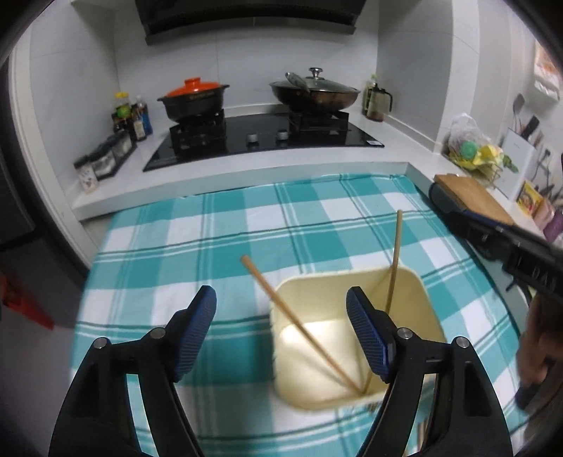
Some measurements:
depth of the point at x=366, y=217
0.449 meters

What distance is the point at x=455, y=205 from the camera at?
0.397 meters

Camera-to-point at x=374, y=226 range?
0.427 meters

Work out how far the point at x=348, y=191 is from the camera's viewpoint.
0.515 meters

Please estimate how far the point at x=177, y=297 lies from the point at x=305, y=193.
0.357 meters

